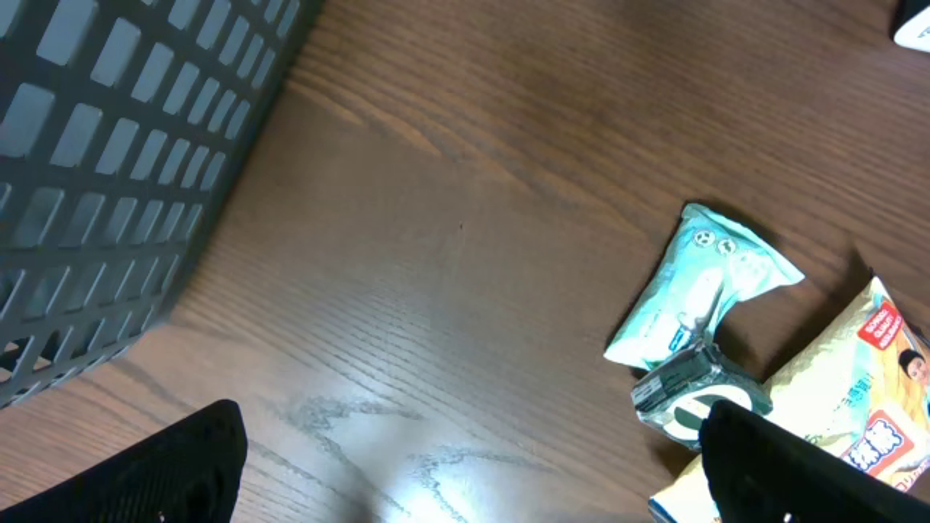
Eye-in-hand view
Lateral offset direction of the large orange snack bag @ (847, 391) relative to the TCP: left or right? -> I'm going with right.
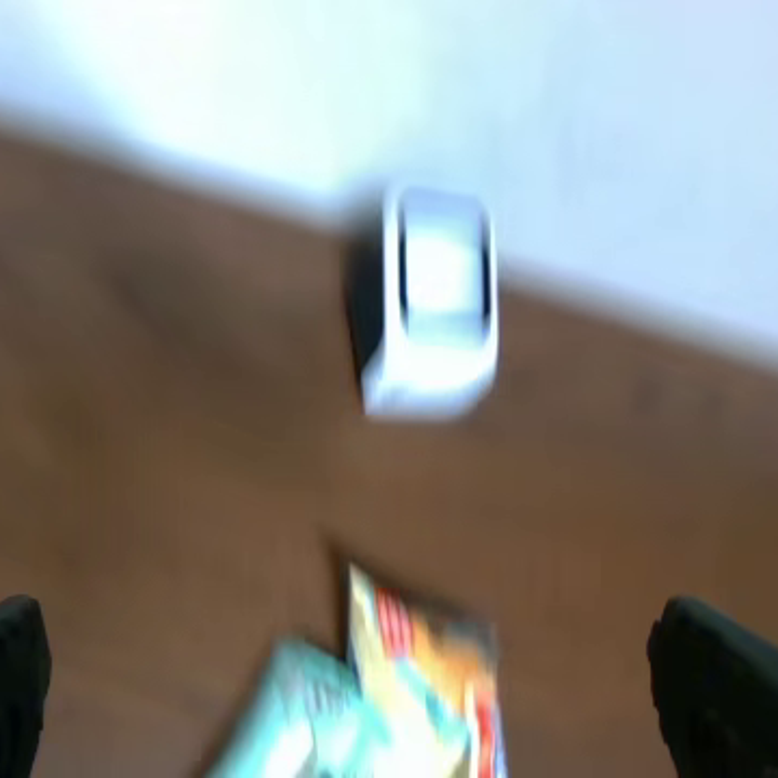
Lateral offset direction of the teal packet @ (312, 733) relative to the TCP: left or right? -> I'm going with left.
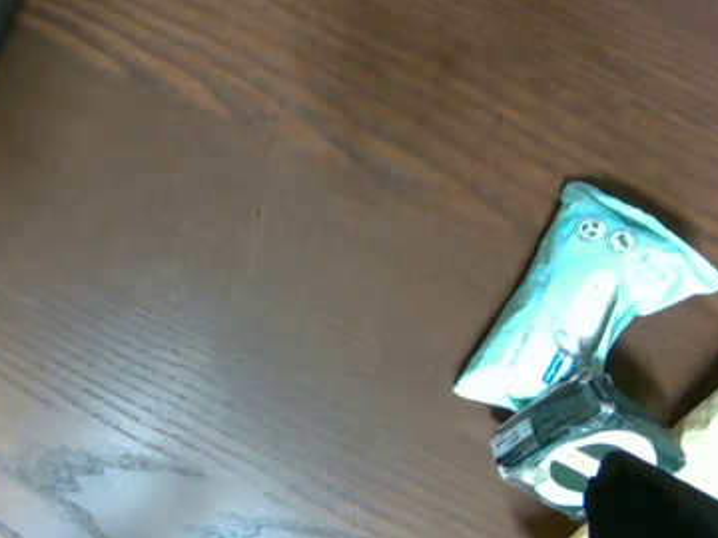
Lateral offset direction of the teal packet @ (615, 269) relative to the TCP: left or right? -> I'm going with right.
